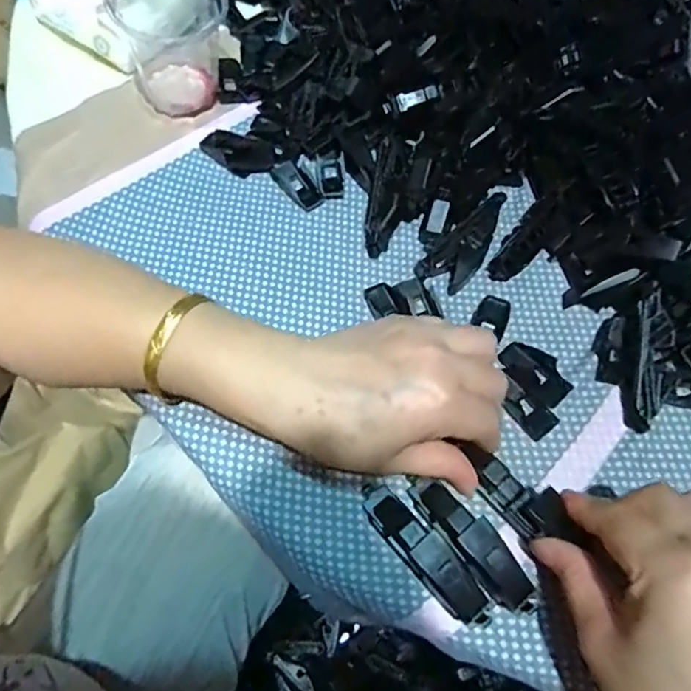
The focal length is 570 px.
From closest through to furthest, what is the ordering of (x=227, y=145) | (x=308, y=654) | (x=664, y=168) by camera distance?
1. (x=664, y=168)
2. (x=227, y=145)
3. (x=308, y=654)

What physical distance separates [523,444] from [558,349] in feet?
0.205

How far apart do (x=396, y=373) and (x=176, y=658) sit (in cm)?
26.7

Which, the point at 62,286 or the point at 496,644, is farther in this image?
the point at 62,286

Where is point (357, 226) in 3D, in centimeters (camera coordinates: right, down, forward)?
(0.8, -7.7, 36.8)

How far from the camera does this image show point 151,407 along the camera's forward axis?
1.040 feet

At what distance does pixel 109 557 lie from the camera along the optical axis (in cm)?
37.8

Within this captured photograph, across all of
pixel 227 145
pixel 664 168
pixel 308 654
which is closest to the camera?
pixel 664 168

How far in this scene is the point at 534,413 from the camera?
12.41 inches

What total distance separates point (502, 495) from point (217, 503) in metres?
0.171

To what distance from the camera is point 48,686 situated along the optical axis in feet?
0.891

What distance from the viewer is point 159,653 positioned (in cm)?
36.9

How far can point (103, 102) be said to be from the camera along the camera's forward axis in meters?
0.406

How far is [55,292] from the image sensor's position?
0.984 ft

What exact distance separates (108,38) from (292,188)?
172 mm

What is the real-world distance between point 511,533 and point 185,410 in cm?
18.3

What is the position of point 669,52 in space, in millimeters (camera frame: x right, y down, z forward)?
(225, -203, 394)

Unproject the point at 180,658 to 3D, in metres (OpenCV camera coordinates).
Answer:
(-0.108, 0.205, 0.377)

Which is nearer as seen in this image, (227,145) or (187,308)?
(187,308)

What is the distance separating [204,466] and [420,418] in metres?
0.127

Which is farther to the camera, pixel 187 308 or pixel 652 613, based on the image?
pixel 187 308

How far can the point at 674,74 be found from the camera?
15.17 inches

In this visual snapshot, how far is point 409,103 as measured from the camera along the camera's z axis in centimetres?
36.2
